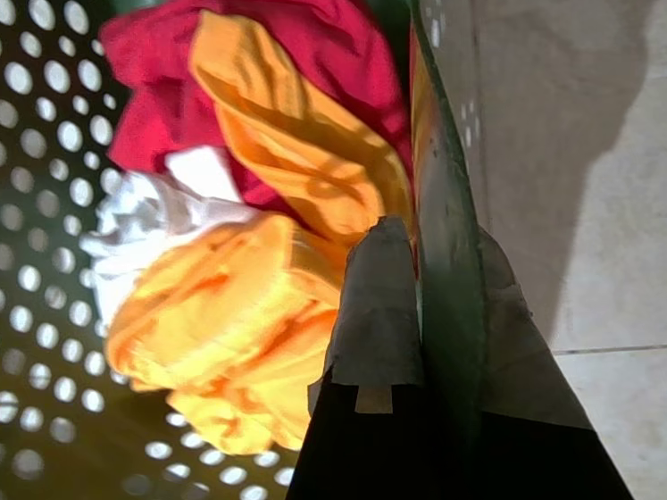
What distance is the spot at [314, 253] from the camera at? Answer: 29 cm
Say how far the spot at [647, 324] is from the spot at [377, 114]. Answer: 28 cm
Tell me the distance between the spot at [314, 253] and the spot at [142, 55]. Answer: 16 cm
